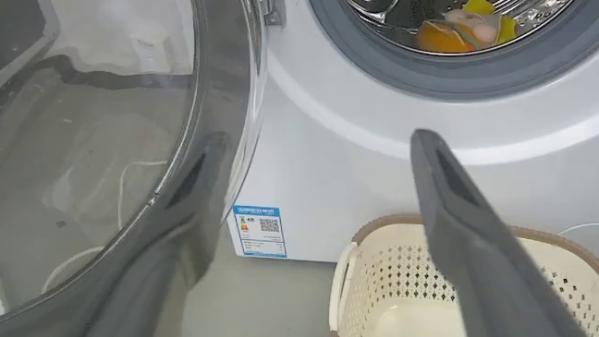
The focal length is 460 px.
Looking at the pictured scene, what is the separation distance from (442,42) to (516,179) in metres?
0.244

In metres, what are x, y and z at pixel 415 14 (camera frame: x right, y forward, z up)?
(0.220, 0.818, 0.291)

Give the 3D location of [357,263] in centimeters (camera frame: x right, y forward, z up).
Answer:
(7.2, 57.4, -11.8)

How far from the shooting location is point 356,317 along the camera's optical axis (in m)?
0.592

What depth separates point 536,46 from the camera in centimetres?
46.0

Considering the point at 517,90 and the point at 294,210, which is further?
the point at 294,210

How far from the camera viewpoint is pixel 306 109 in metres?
0.523

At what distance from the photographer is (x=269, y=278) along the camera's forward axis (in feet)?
2.385

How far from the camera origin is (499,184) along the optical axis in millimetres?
540

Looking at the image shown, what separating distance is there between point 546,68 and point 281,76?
28.7cm

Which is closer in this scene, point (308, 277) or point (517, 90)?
point (517, 90)

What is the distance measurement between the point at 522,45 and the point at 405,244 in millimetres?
291

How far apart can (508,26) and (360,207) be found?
0.360 m

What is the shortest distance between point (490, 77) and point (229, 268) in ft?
1.618

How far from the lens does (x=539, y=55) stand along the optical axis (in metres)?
0.452

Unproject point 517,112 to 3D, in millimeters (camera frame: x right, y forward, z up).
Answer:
(246, 491, 62)

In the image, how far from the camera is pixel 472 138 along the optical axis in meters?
0.522

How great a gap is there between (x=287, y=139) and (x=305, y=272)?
0.857ft

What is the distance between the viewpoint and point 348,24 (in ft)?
1.512

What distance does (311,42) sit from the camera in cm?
48.4
